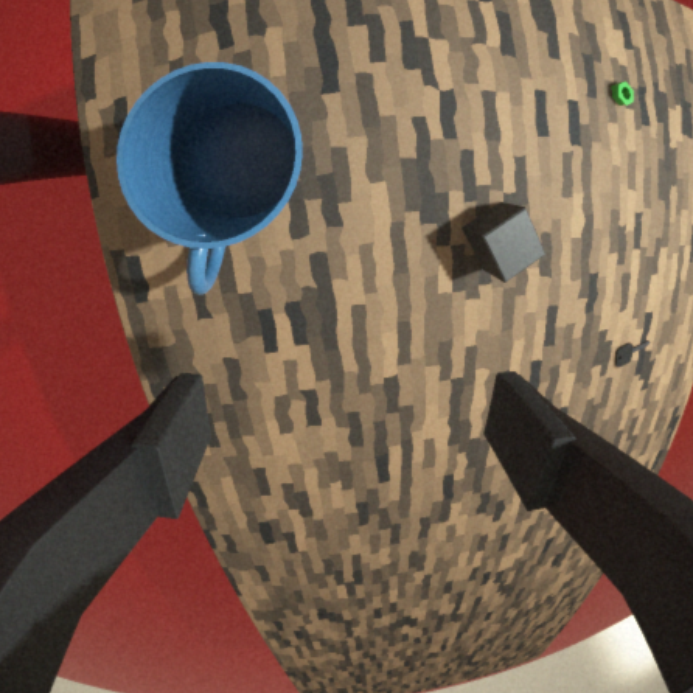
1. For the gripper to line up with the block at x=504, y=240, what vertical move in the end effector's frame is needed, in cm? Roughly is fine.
up by 4
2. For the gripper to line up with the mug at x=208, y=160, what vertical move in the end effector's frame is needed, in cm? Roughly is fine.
up by 9
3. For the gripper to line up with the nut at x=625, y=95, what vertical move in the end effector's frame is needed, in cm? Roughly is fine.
up by 19
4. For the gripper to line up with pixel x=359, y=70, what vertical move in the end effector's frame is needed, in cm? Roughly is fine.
up by 16
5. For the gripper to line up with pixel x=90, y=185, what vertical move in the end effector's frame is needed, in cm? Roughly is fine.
up by 9
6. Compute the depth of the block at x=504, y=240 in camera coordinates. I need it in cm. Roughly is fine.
25
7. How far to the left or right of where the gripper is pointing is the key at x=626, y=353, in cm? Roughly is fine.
right by 32
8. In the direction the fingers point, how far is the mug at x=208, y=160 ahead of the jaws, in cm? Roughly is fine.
16
